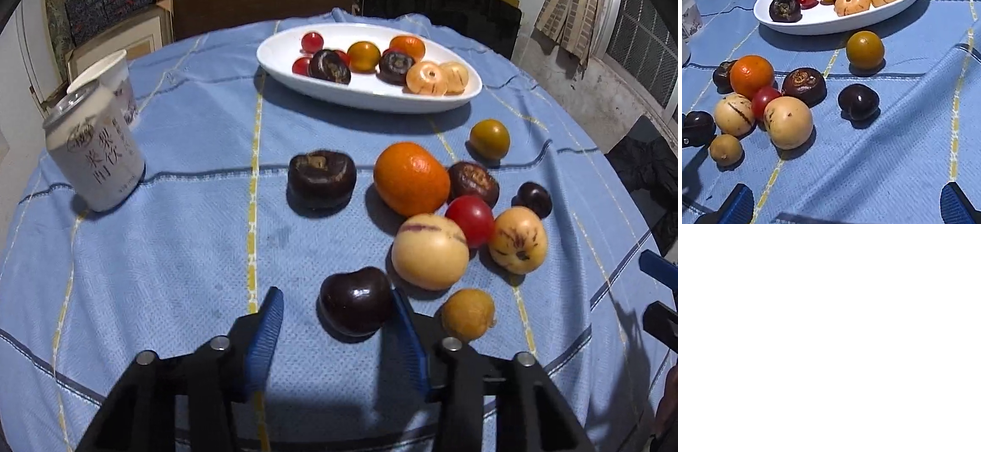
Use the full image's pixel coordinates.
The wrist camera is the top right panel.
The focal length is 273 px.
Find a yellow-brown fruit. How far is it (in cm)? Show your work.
Location: (864, 50)
Edge pixels: (845, 53), (884, 51)
Apparent size = √((884 - 845)² + (53 - 51)²) = 39 px
Physical size ≈ 3.7 cm
Distance from the camera = focal length · physical size / apparent size = 273 · 3.7 / 39 = 25.9 cm
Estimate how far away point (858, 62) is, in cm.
25.4
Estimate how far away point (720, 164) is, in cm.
21.0
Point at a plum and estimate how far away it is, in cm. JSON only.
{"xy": [700, 124], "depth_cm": 23.5}
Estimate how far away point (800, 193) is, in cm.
19.0
